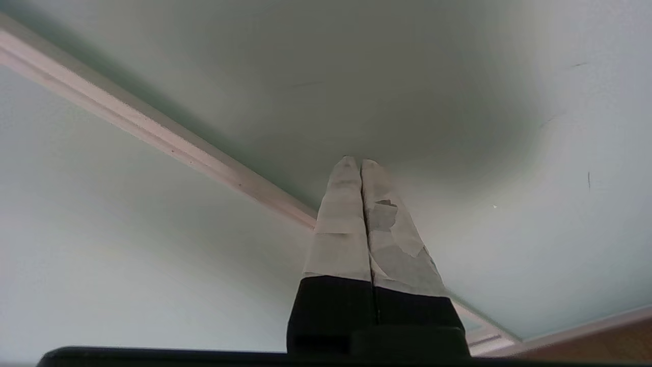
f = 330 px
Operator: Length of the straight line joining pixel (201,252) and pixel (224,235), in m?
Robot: 0.026
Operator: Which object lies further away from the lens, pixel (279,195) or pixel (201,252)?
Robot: pixel (201,252)
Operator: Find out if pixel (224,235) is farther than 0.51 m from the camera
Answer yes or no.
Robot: No.
